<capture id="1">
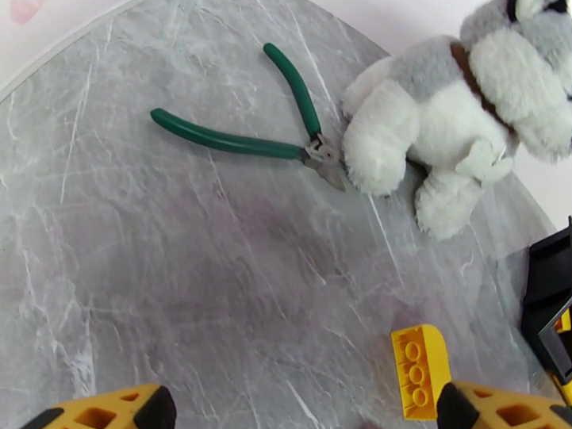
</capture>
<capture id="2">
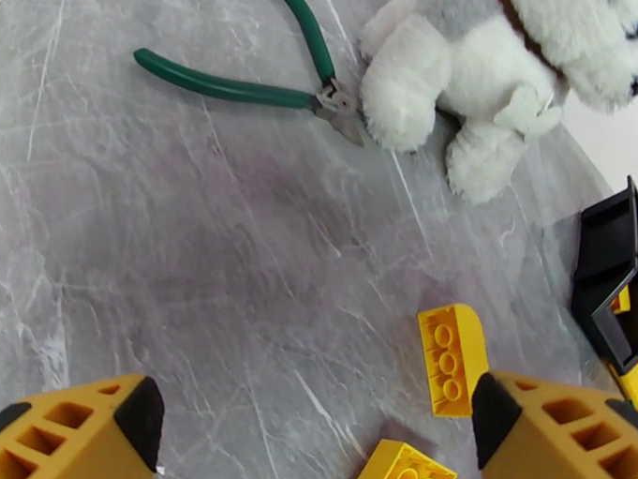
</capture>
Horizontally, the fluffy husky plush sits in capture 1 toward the right.
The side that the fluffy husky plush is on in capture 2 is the right.
